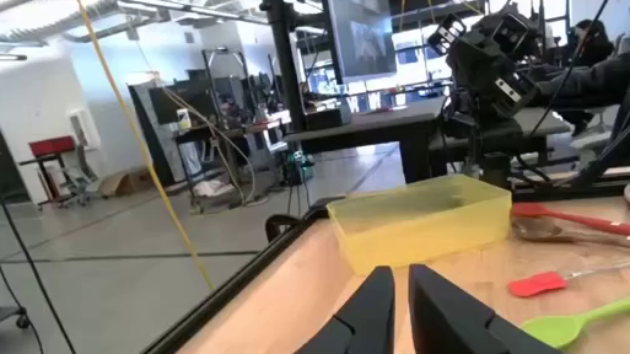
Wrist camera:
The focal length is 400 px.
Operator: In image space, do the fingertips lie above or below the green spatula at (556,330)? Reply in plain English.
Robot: The fingertips appear above the green spatula at (556,330) in the image.
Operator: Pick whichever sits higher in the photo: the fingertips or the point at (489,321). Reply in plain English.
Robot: In the photo, the fingertips appear higher than the point at (489,321).
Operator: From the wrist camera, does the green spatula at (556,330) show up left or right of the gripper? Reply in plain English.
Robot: Right.
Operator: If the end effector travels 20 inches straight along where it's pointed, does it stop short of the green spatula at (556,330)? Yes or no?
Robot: no
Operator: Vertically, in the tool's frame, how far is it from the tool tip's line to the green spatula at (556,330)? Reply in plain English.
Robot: 6.7 inches down.
